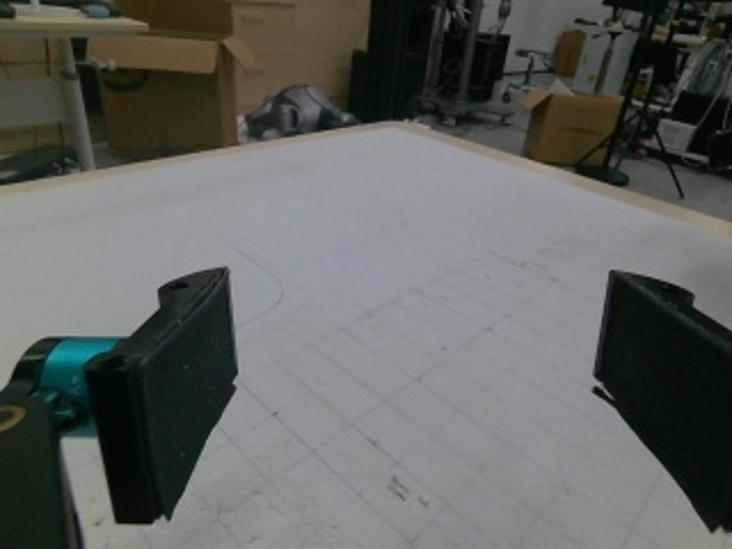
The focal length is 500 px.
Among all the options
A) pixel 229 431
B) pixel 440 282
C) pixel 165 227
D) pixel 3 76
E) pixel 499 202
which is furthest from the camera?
pixel 3 76

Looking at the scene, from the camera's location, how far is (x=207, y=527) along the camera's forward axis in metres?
0.154

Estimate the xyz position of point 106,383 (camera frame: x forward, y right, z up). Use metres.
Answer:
(0.064, -0.034, -0.014)

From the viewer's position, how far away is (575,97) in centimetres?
248.8

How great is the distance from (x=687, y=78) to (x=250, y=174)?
3.370 meters

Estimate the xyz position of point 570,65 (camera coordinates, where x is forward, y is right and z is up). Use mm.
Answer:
(4138, 1718, 1758)

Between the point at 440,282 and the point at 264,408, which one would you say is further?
the point at 440,282

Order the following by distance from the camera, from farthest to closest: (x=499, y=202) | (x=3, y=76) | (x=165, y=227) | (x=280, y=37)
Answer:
(x=280, y=37), (x=3, y=76), (x=499, y=202), (x=165, y=227)

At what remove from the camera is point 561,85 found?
2688mm

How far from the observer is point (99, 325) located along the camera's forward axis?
0.769 ft

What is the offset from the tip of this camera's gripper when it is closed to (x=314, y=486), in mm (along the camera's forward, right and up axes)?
(58, -28, -66)

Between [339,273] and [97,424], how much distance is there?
0.232 m

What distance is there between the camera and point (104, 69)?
196.7 centimetres

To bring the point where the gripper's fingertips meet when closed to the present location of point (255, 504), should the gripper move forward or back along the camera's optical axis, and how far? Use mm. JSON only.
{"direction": "forward", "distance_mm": 50}

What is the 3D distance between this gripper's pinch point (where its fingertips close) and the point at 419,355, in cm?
12.8

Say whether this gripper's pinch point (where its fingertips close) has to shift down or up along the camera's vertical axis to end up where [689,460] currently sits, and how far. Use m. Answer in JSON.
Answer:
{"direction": "down", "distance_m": 0.020}

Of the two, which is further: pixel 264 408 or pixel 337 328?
pixel 337 328

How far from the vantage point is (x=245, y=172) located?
42.7 centimetres

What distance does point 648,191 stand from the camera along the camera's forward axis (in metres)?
2.374

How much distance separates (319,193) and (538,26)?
14.472ft

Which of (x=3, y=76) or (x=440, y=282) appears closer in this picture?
(x=440, y=282)

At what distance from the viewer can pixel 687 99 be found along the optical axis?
2.847 metres

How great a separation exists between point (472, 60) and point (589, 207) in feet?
11.160

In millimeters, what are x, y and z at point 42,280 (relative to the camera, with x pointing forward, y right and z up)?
(262, -171, -3)

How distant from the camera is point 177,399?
74 mm

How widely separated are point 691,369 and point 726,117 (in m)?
3.454

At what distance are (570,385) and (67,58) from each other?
1.882 metres
